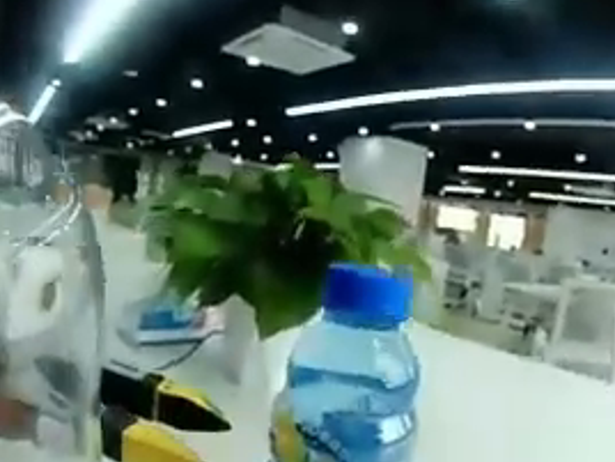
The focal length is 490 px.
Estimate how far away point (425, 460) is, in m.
0.497
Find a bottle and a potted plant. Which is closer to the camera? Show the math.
Bottle: pixel (345, 424), depth ≈ 19.3 cm
Potted plant: pixel (253, 240), depth ≈ 54.4 cm
Depths: 19.3 < 54.4
Closer: bottle
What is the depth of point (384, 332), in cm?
20.8
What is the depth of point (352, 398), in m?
0.196
